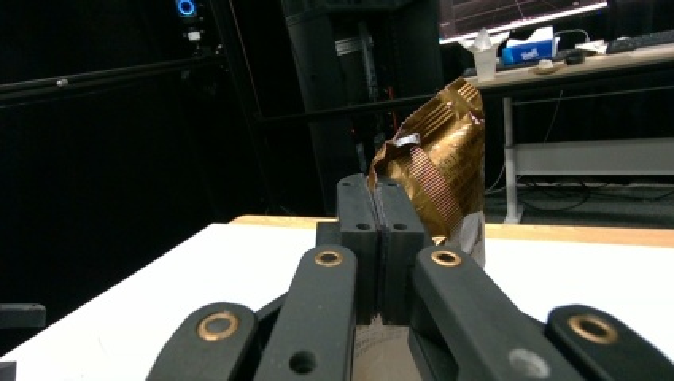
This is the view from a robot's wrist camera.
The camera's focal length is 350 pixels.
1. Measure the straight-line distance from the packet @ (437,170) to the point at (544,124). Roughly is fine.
approx. 6 feet
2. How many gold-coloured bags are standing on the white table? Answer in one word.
One
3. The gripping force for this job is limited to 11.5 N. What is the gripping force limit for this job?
11.5 N
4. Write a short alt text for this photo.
Robot gripper near a gold bag on a white table
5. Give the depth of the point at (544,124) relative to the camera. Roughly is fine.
approx. 5 feet
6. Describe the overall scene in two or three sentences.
A dark robot gripper reaches in from the bottom of the view over a white tabletop with a wooden edge, with a shiny gold bag just beyond its jaws. Behind it is a dark room, with a desk on the right holding a tissue box, a keyboard and other items below a screen.
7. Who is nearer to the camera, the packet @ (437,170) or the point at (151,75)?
the packet @ (437,170)
